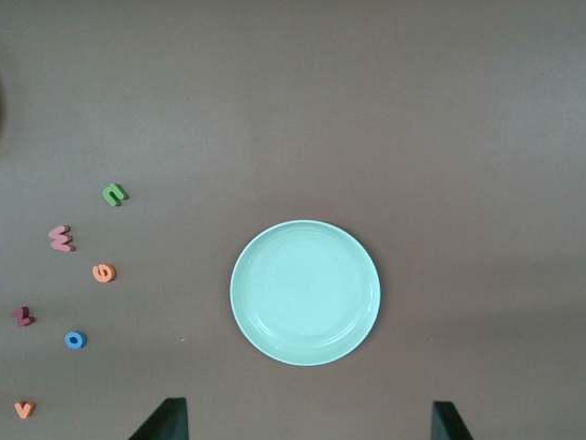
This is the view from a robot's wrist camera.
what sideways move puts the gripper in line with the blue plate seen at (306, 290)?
left by 3.2 cm
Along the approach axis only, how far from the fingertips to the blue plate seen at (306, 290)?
40.1 cm
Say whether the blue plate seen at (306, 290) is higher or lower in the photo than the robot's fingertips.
higher
